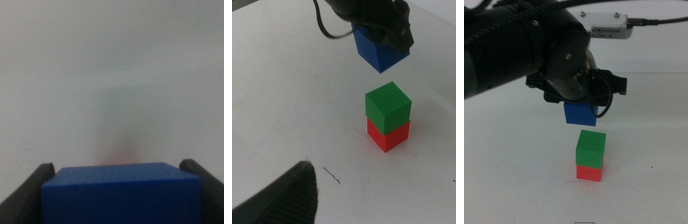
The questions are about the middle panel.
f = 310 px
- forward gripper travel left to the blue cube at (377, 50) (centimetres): 26
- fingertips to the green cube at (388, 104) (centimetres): 34
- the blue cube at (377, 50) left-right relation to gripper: left
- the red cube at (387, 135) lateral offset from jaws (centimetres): left: 2
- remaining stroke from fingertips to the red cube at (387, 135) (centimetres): 34
